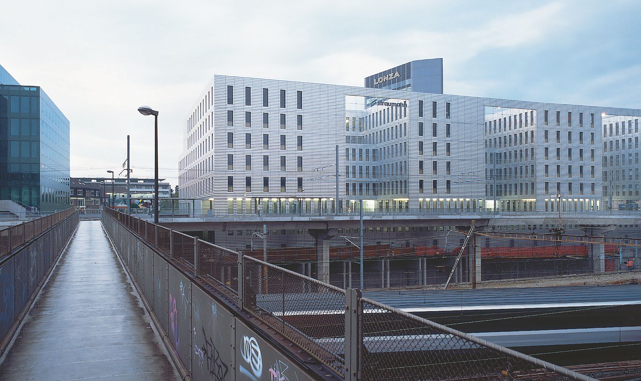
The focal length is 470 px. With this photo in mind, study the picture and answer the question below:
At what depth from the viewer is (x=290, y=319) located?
5.19 metres

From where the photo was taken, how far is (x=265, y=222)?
56031 millimetres

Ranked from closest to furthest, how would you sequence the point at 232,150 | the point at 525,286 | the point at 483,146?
the point at 525,286 < the point at 232,150 < the point at 483,146

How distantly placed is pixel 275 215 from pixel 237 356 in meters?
51.5

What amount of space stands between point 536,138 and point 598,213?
50.7ft

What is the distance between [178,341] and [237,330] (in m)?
3.64

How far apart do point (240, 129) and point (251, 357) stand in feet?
194

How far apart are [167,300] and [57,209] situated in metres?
79.9

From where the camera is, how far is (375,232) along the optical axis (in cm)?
6894

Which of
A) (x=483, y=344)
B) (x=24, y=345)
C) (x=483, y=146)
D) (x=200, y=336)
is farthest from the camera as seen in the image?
(x=483, y=146)

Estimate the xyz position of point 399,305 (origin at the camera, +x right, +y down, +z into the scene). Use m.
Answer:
(3.26, 4.73, 19.19)

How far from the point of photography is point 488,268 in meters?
65.8

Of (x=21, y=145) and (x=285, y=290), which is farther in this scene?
(x=21, y=145)

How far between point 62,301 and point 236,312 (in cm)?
1004

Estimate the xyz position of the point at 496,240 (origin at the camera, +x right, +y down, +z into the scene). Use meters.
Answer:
(27.54, 7.86, 72.94)

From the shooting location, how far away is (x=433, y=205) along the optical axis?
70375 mm

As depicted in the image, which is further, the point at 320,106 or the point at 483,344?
the point at 320,106

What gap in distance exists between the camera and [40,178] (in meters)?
65.1

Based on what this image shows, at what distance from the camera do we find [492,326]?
18.8 meters

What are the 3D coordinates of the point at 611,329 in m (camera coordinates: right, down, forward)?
(11.91, 5.66, 19.00)

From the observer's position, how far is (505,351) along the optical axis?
2.44m

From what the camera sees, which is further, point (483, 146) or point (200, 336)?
point (483, 146)

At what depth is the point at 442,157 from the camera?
235ft
